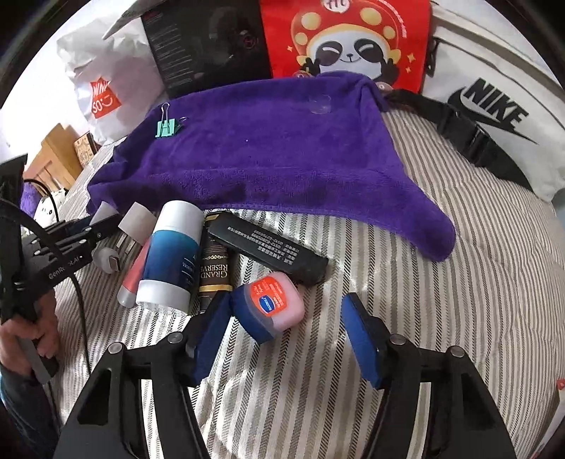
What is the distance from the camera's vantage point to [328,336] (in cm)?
11.4

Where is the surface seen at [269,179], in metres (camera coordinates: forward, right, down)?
(0.136, -0.011, -0.039)

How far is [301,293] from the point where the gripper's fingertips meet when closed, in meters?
0.009

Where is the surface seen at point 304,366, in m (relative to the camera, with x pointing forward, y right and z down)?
(0.107, 0.010, 0.071)

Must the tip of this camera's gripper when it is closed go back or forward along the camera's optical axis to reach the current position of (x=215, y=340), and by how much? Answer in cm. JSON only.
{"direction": "back", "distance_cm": 4.1}

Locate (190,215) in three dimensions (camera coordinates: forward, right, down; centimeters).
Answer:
(13.9, -6.7, -1.7)

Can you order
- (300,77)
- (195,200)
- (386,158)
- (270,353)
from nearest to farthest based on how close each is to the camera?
(270,353) < (386,158) < (195,200) < (300,77)

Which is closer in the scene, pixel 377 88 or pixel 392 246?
pixel 392 246

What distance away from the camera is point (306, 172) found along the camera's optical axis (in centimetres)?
13.1

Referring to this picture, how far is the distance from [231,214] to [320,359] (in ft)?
0.356

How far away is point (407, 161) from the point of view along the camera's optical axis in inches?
7.15

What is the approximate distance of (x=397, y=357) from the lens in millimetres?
63

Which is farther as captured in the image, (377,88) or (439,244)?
(377,88)

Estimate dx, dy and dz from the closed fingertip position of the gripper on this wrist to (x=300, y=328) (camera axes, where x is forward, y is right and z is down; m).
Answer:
(-0.010, 0.007, 0.015)

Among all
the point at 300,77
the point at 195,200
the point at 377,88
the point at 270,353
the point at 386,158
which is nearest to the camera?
the point at 270,353

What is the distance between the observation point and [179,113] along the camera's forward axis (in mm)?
279

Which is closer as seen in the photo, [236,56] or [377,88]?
[377,88]

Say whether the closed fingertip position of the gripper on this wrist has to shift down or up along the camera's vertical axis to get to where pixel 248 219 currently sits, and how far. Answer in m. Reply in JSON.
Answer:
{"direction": "up", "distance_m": 0.052}

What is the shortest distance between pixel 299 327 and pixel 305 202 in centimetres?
8.2

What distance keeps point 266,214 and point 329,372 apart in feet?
0.388

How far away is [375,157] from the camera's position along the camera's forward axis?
0.150m

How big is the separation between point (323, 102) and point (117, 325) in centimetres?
33.1

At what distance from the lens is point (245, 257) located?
148mm

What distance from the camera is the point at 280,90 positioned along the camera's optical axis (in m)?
0.247

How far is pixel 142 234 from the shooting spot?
156 millimetres

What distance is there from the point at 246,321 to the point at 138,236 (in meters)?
0.122

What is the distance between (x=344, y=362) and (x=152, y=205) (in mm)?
202
